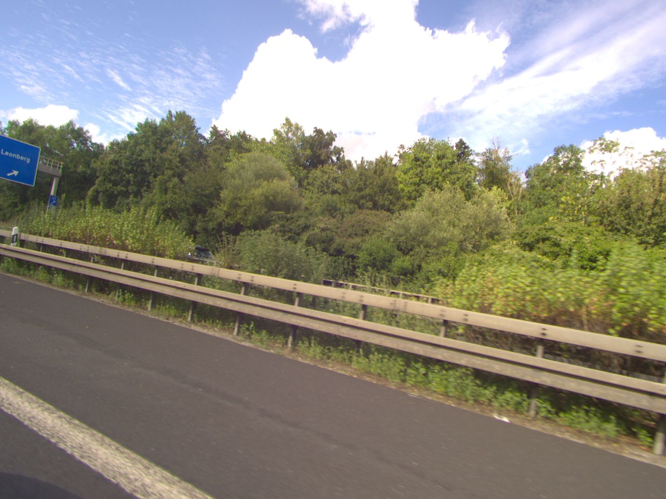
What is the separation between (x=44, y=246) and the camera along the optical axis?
477 inches

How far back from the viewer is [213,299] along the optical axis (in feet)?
26.3

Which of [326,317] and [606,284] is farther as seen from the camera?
[326,317]

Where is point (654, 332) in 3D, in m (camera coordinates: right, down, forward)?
(3.87, 0.96, 4.93)

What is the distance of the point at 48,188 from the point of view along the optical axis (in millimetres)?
52469

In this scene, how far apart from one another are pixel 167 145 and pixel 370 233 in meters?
25.9

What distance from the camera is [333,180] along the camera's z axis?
60.4 metres

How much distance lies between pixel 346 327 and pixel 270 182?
29.6 metres

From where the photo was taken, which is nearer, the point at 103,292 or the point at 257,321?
the point at 257,321

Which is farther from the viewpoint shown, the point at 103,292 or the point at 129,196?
the point at 129,196

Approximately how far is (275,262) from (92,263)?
5.64m

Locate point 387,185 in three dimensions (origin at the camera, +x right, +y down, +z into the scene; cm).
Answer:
(490, -548, 3696)

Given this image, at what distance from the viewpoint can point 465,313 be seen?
5.84 m

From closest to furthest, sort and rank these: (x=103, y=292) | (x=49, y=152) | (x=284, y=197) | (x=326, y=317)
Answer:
(x=326, y=317) < (x=103, y=292) < (x=284, y=197) < (x=49, y=152)

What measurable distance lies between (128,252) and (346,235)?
2053 centimetres

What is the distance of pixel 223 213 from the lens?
3223 cm

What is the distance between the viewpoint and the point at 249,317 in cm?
832

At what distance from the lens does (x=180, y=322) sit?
838cm

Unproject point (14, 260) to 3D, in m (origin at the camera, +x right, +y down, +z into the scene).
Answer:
(-10.28, 0.35, 13.21)

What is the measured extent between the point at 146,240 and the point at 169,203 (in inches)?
1195

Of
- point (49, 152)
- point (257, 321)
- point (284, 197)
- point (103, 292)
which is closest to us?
point (257, 321)

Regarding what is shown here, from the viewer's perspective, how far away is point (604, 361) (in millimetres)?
6149

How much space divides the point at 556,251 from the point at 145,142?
125ft
